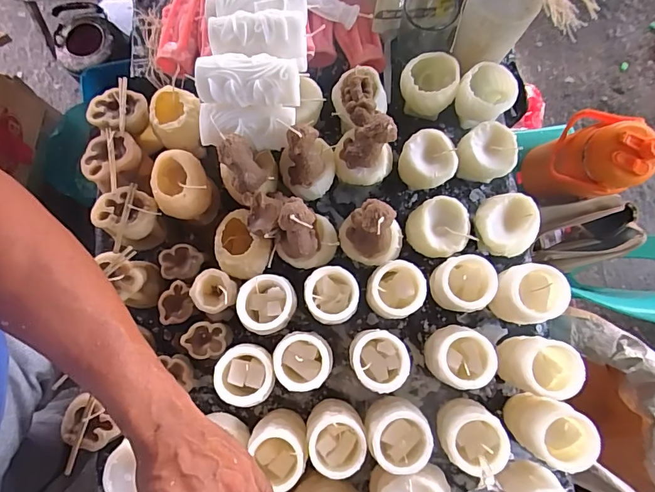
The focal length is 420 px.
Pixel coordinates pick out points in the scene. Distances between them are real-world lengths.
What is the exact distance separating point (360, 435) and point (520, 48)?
1.490 m

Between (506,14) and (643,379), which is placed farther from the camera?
(643,379)

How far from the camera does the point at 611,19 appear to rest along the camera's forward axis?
4.834 feet

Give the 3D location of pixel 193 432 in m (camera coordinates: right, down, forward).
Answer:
(-0.114, 0.158, 0.359)

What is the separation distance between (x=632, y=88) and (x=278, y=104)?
1.474 metres

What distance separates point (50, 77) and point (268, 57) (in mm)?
1226

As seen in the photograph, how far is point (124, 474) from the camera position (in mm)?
424

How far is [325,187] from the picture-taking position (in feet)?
1.752

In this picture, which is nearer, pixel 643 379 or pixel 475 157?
pixel 475 157

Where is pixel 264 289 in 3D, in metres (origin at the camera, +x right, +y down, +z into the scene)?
(-0.074, 0.051, 0.492)

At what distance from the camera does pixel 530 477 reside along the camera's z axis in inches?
17.69

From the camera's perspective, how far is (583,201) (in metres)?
0.785

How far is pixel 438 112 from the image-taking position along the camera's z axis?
22.48 inches

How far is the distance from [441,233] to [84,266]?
0.387 meters

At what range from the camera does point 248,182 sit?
479 mm

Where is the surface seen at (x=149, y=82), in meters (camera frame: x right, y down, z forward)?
(-0.267, -0.245, 0.631)

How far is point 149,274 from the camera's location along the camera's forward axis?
20.82 inches

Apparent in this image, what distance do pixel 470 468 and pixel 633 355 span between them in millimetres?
493

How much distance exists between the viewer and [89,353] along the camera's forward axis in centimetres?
33.1

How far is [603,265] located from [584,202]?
62.7cm

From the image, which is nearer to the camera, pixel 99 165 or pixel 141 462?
pixel 141 462

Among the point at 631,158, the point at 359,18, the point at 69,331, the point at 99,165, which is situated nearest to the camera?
the point at 69,331

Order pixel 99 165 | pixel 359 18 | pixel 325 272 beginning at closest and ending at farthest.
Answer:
pixel 325 272 → pixel 99 165 → pixel 359 18
